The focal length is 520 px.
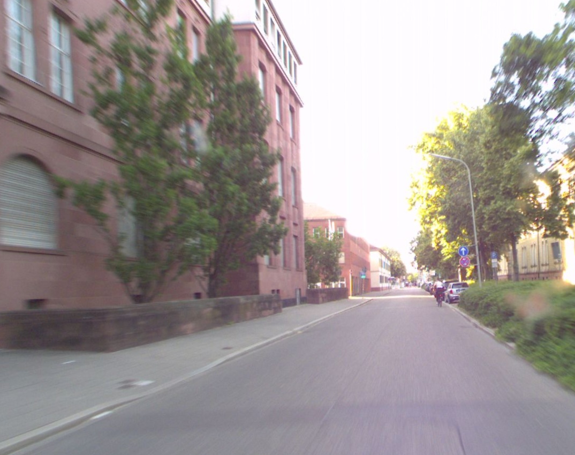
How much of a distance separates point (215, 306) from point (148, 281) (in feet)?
8.61

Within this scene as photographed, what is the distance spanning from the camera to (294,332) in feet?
59.4

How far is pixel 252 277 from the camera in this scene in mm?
27329

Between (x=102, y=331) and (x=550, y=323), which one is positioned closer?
(x=550, y=323)

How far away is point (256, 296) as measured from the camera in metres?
23.6

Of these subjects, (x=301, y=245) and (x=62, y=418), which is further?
(x=301, y=245)

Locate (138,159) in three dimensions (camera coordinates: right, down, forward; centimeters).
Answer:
(-375, -174, 1561)

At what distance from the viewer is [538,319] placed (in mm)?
9029

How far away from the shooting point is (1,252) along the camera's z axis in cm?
1429

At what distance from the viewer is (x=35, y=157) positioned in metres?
15.8

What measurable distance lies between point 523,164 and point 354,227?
5371 centimetres

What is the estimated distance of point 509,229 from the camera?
30.1m

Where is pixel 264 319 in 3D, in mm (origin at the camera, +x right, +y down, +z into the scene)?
(-742, 3916, 22670)

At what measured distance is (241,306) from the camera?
21.4m

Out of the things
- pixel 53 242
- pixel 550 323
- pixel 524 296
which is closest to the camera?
pixel 550 323

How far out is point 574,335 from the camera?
842 centimetres

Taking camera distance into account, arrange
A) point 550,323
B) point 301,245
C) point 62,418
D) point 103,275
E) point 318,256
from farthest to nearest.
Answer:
point 318,256, point 301,245, point 103,275, point 550,323, point 62,418

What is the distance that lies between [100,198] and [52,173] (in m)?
1.87

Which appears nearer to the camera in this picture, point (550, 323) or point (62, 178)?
point (550, 323)

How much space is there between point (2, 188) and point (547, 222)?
91.0 feet

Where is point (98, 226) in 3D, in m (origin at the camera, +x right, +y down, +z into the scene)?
(-5.65, 0.08, 18.27)

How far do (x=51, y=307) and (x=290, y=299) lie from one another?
18411 millimetres

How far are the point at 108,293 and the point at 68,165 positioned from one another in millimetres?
4082
